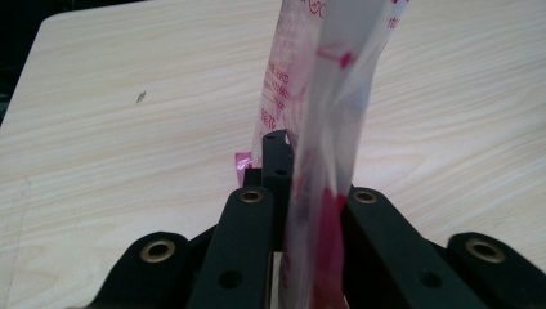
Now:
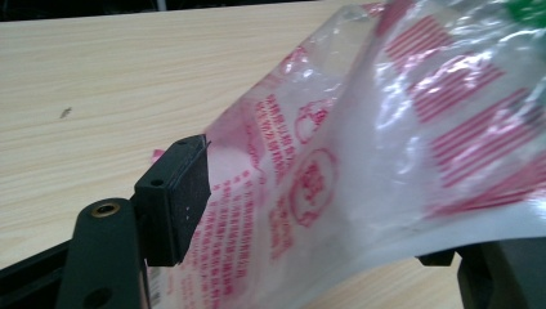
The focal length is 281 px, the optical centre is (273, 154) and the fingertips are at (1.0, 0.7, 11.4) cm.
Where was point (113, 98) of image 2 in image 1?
[185, 81]
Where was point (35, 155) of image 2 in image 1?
[117, 140]
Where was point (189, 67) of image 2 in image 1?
[257, 46]
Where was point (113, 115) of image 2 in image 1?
[186, 98]
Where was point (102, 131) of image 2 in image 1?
[177, 116]
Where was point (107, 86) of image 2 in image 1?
[177, 69]
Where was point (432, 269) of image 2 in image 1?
out of view
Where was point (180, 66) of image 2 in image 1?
[248, 45]
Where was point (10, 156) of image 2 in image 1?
[96, 141]
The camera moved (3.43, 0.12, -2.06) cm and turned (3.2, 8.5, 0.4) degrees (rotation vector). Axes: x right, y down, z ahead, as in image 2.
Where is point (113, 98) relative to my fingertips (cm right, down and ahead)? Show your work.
Match in image 1: (185, 81)
Lens distortion: small
Corrected for the turn = (185, 81) rotated by (-3.2, -8.5, -0.4) degrees = (138, 94)
Disparity in x = 138 - 113 = 25 px
Pixels from centre = 138 - 273 = -135 px
Depth = (focal length · move right - pixels from centre · move ahead) / disparity = (281 · 3.43 - (-135) · (-2.06)) / 25 = (963.83 - 278.1) / 25 = 685.73 / 25 = 27.4 cm
Right of the camera ≈ -15.7 cm
Down from the camera ≈ -5.6 cm
From the fingertips = (right, down, depth) - fingertips = (-15.7, -5.6, 27.4) - (1.0, 0.7, 11.4) = (-16.7, -6.3, 16.0) cm
Between the fingers? no
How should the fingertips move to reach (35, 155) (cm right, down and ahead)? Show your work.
Match in image 1: (117, 140)
Lens distortion: small, but there's too little parallax to triangulate reliably
Depth ≈ 21.5 cm
Right of the camera ≈ -18.4 cm
Down from the camera ≈ 0.0 cm
From the fingertips = (right, down, depth) - fingertips = (-18.4, 0.0, 21.5) - (1.0, 0.7, 11.4) = (-19.4, -0.7, 10.1) cm
Between the fingers? no
